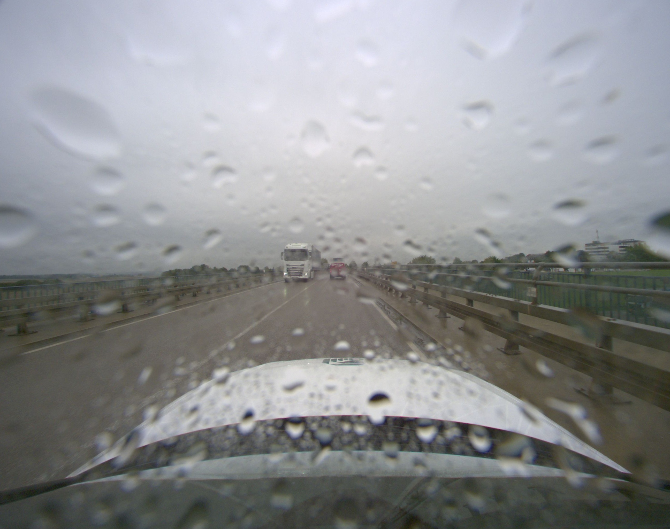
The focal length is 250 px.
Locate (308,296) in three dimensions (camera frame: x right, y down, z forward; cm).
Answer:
(-151, 158, 1207)

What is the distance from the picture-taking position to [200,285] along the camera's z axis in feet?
40.7

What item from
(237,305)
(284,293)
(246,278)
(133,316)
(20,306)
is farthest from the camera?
(246,278)

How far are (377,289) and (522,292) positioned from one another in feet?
24.2

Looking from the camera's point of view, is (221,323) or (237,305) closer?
(221,323)

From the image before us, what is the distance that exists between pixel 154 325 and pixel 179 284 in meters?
5.32

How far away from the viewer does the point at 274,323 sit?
646 cm

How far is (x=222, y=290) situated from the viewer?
596 inches

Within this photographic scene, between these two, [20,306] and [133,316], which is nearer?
[20,306]

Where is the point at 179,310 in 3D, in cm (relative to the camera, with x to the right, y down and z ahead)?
(-567, 166, 888)

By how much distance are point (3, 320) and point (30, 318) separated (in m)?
0.43

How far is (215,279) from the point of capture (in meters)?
14.3

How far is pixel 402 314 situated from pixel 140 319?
7762 mm

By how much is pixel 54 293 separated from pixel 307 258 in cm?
1859

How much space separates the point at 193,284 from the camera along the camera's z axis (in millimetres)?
12365

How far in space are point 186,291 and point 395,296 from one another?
9.30 m

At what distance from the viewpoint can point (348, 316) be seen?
725 cm

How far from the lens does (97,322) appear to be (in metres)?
6.79

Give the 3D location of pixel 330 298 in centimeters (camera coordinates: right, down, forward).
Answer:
(-38, 153, 1078)

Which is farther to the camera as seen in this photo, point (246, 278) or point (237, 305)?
point (246, 278)

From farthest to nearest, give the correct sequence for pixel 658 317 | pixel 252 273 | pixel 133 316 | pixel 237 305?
pixel 252 273, pixel 237 305, pixel 133 316, pixel 658 317

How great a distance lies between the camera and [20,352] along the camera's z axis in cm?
465

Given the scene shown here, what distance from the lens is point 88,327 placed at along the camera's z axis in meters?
6.19
